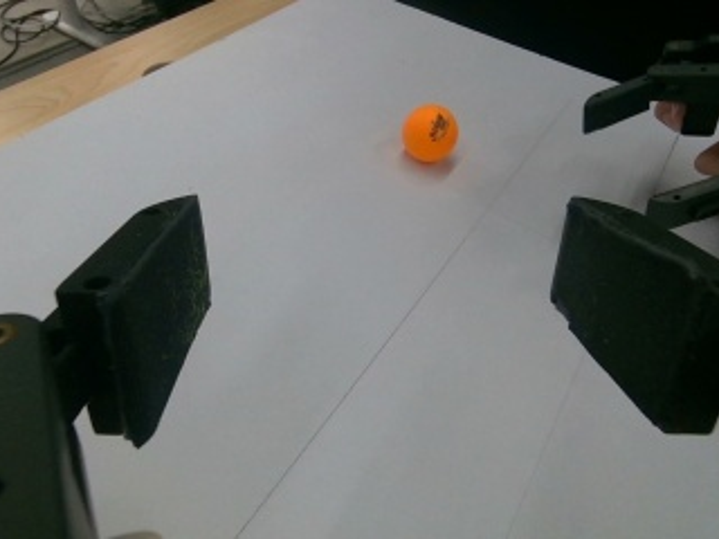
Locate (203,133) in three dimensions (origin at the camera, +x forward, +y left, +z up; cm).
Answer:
(36.0, 11.6, 10.1)

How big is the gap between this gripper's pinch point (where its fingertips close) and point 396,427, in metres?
0.150

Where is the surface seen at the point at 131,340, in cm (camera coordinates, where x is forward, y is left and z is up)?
(7.5, 3.6, -1.1)

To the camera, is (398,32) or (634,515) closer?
(634,515)

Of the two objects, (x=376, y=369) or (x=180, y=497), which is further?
(x=376, y=369)

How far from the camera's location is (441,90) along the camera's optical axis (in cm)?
43.7

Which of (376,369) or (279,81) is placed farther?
(279,81)

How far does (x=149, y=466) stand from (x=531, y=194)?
29.8 cm

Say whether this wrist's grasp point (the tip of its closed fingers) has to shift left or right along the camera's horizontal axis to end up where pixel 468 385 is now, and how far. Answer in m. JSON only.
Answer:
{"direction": "right", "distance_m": 0.053}

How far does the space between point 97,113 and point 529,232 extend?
32.8 centimetres

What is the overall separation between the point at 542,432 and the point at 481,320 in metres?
0.068

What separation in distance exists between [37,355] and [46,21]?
223.1 cm

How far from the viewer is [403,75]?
44.9cm

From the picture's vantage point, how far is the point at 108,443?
0.212m

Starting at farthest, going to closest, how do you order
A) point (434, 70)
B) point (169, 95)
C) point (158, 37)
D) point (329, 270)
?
point (158, 37) > point (434, 70) > point (169, 95) > point (329, 270)

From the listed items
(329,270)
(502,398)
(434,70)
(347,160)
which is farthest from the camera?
(434,70)

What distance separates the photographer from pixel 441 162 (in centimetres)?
37.0

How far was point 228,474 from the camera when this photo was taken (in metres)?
0.210

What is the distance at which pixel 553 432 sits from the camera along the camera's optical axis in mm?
241

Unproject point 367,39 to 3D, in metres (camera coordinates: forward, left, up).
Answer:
(0.487, -0.008, 0.231)

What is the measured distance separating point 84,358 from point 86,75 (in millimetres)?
455

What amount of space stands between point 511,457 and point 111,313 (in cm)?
20.9

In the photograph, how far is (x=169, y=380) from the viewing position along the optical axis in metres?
0.089

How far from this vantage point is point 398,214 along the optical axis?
0.329 metres

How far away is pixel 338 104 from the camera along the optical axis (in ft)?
1.330

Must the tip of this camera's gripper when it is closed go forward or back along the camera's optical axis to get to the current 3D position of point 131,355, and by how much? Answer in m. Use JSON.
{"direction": "back", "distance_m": 0.032}

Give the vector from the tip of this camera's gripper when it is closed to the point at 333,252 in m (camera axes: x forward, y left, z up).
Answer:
(0.192, 0.019, 0.006)
